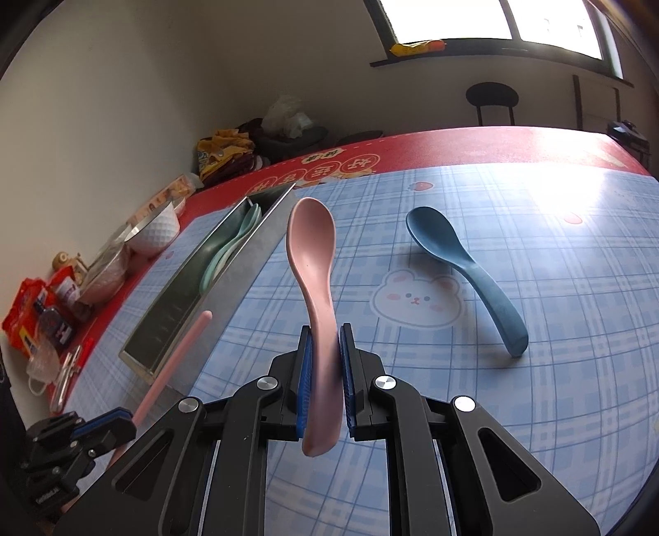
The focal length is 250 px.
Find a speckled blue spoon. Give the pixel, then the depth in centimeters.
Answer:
(466, 264), 15.2 centimeters

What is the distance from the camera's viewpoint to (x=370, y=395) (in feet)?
0.24

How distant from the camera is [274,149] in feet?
3.15

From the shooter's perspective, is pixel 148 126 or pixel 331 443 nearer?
pixel 331 443

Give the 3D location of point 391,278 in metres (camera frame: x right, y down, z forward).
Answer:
(0.052, 0.003, 0.193)

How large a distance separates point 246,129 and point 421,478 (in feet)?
4.16

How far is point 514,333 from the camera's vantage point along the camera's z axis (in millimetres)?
110

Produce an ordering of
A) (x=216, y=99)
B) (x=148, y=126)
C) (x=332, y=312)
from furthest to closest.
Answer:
(x=216, y=99) → (x=148, y=126) → (x=332, y=312)

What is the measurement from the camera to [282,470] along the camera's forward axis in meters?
0.11

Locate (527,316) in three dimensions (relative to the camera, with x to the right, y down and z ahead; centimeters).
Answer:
(13.0, 2.7, 12.3)

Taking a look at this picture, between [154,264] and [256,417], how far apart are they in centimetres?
50.8

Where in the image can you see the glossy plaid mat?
(556,330)

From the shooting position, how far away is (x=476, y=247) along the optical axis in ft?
0.59

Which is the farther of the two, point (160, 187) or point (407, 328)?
point (160, 187)

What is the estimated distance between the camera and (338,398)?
0.325 ft

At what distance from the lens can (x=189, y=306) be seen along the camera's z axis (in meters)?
0.27

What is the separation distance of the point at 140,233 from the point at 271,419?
52.2 cm

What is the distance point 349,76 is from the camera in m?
0.92

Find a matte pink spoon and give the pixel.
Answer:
(313, 256)

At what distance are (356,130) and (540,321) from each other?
123.0 centimetres
